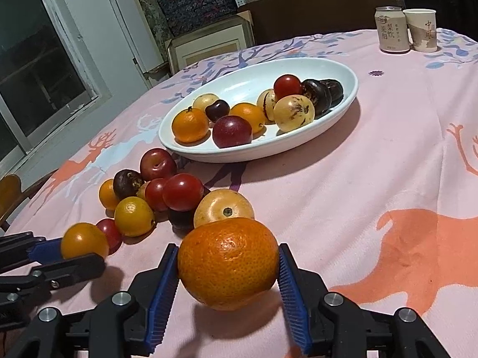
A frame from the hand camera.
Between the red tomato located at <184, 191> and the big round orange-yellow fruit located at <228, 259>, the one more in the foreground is the big round orange-yellow fruit.
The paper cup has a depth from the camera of 30 centimetres.
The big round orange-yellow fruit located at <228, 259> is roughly 4 centimetres across.
